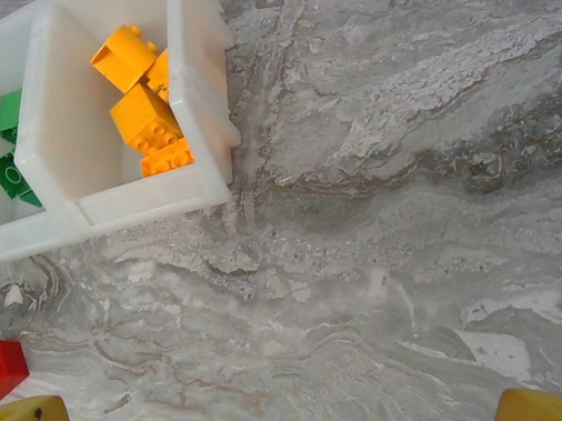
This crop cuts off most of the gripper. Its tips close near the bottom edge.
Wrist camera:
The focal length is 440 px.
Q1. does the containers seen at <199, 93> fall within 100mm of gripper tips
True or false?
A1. false

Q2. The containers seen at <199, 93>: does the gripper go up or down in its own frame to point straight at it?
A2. up

